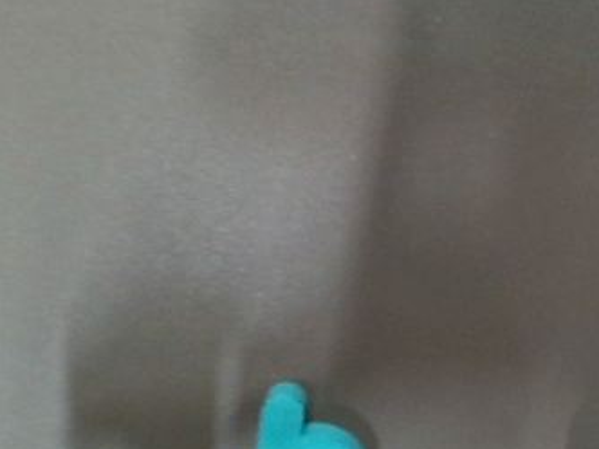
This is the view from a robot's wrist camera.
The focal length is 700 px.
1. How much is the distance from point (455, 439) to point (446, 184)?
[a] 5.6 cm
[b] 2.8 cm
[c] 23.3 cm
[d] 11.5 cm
a
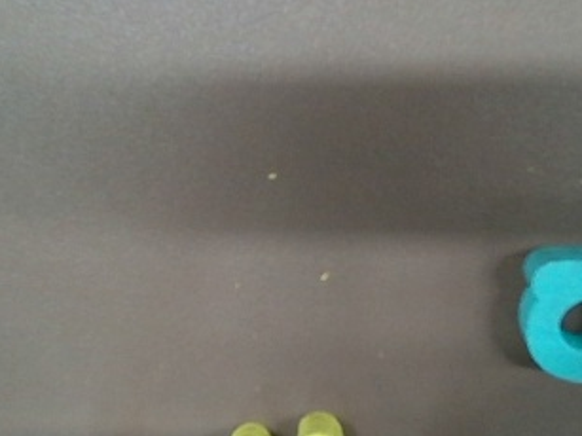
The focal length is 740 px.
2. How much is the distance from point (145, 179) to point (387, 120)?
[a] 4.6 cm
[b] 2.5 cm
a
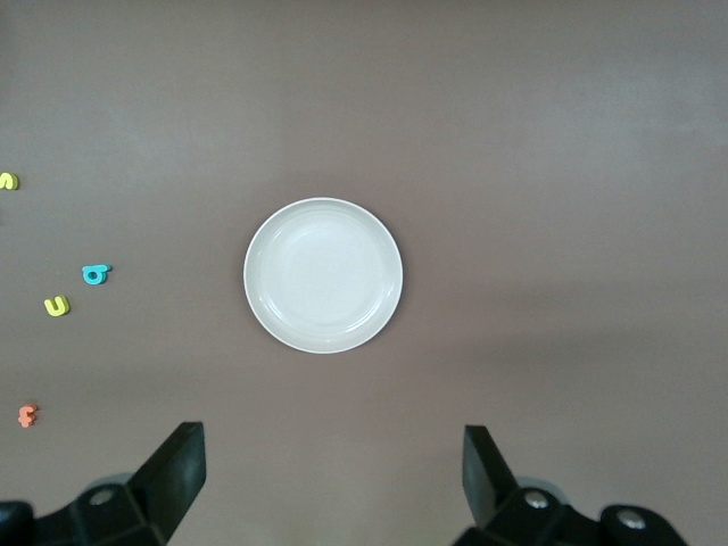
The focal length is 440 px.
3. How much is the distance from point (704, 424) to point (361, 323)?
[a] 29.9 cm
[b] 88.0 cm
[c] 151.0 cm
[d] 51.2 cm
d
